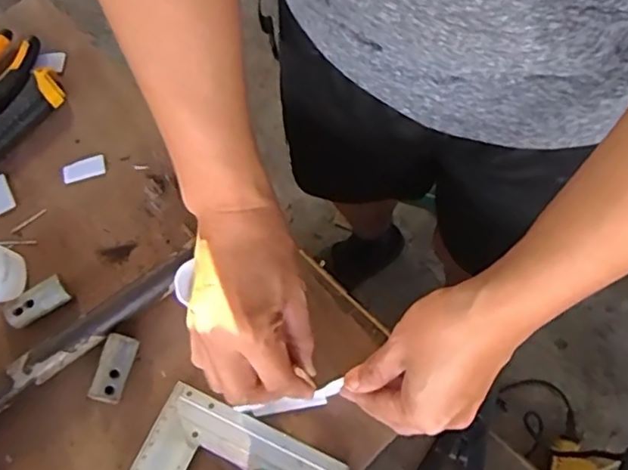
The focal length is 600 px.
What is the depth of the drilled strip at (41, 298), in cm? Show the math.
Opposite edges: (6, 321), (64, 286)
Actual size ≈ 5.7 cm
Size in the image = √((64 − 6)² + (321 − 286)²) = 68 px
Distance = focal length × actual size ÷ size in the image = 600 × 5.7 ÷ 68 = 50.3 cm
